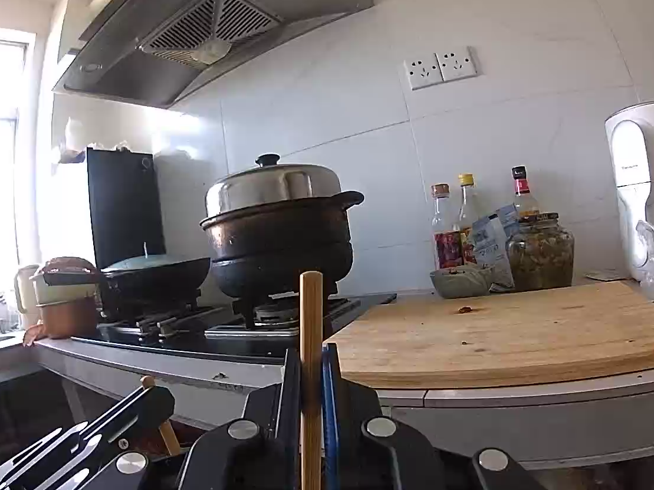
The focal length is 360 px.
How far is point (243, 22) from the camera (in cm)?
82.8
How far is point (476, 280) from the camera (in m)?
0.564
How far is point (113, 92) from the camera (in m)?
1.017
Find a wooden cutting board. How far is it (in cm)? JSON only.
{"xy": [598, 329], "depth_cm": 28.4}
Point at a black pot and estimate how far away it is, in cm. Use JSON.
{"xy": [260, 246], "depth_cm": 58.5}
